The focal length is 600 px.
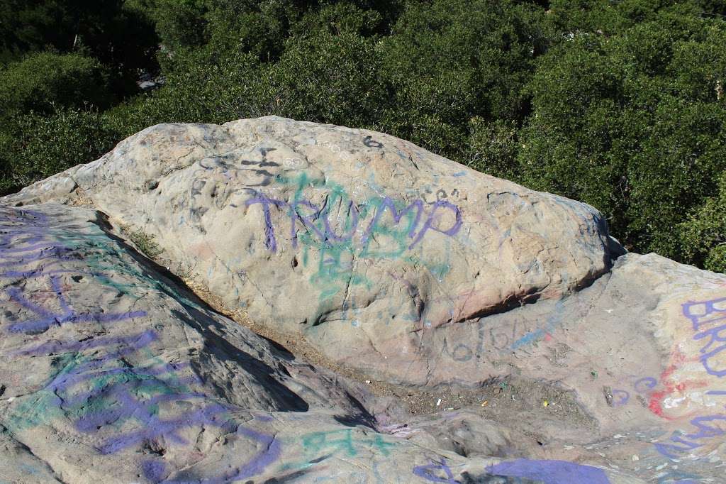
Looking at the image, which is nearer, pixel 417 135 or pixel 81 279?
pixel 81 279

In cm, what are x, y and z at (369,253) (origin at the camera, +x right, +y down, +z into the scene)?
(7, 14, 725)

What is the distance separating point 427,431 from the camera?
605 centimetres

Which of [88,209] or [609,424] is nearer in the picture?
[609,424]

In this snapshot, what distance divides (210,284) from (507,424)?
3807 millimetres

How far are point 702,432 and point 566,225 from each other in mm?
2733

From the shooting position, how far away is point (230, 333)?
6406 millimetres

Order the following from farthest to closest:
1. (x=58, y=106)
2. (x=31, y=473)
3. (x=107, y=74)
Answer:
(x=107, y=74) > (x=58, y=106) > (x=31, y=473)

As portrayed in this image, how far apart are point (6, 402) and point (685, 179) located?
11.3 m

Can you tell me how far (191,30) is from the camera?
26703 millimetres

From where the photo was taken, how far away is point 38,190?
8.48 m

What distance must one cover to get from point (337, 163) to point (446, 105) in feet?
32.9

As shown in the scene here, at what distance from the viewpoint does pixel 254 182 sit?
7469mm

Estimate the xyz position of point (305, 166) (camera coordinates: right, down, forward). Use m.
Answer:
(-0.72, -0.96, 7.58)

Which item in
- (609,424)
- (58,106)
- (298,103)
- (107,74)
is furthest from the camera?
(107,74)

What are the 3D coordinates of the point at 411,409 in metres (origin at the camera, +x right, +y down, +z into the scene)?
(0.54, 1.86, 6.64)

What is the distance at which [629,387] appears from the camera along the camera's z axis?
6.55 meters

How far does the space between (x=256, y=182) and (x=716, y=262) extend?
26.1 feet

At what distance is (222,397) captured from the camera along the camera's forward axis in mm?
5023

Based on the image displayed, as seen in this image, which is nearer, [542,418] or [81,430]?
[81,430]

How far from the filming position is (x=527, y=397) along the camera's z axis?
22.0ft

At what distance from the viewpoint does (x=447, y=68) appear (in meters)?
20.3

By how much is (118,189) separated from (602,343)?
6.58 metres
